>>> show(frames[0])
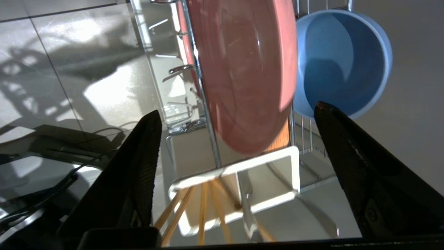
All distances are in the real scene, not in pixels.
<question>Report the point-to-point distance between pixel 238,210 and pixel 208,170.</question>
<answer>3.0 inches</answer>
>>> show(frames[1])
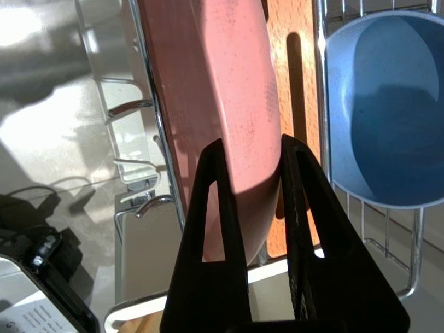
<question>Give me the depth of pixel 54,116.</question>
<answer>28.2 inches</answer>
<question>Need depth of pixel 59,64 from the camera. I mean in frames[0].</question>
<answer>26.9 inches</answer>
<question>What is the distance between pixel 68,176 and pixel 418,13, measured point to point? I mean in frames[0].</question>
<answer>28.8 inches</answer>
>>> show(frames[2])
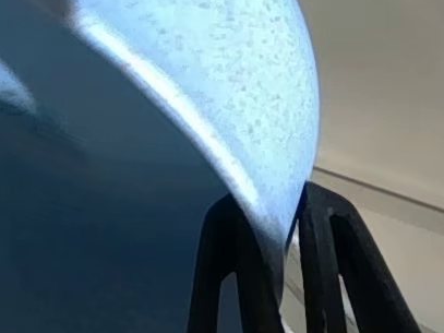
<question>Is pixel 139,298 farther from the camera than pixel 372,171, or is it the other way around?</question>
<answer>pixel 372,171</answer>
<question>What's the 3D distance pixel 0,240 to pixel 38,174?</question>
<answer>0.8 inches</answer>
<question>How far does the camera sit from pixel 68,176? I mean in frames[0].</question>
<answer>21.6 inches</answer>
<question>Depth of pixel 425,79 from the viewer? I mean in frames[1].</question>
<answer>9.2 inches</answer>
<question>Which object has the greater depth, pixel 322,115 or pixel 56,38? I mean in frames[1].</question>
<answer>pixel 56,38</answer>
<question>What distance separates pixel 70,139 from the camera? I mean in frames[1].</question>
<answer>29.0 inches</answer>
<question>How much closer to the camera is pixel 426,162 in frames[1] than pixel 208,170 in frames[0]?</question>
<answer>2.0 inches</answer>
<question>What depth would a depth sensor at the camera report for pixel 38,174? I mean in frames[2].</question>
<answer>7.4 inches</answer>
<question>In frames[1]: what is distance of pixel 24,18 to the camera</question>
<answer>25.8 inches</answer>
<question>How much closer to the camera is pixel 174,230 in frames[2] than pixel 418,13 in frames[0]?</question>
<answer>4.5 inches</answer>
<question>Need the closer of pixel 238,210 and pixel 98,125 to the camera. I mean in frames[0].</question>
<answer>pixel 238,210</answer>
